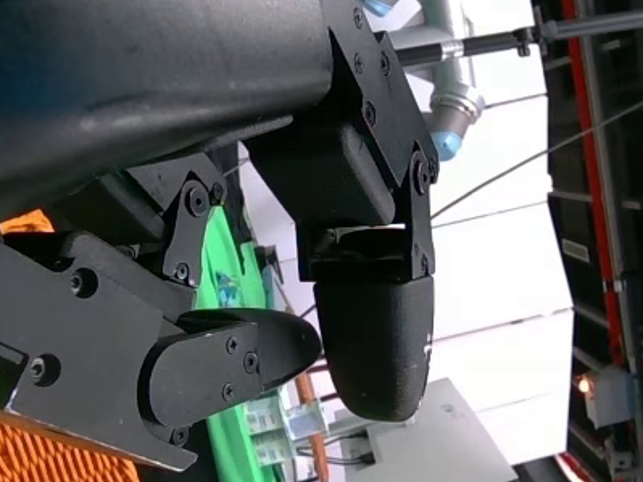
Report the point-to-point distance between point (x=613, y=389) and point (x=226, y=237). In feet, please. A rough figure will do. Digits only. 13
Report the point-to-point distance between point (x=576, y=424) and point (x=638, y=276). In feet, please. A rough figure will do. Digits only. 5
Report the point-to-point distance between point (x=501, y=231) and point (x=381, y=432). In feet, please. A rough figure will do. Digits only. 3
